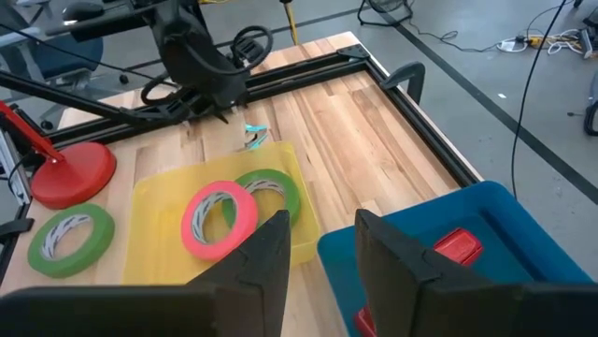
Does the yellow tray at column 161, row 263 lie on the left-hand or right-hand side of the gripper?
left

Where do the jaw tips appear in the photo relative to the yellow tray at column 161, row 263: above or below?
above

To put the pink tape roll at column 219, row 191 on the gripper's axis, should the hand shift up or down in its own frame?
down

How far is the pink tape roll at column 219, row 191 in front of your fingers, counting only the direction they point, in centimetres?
32.3

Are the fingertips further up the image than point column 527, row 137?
no

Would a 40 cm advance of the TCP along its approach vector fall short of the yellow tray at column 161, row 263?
no

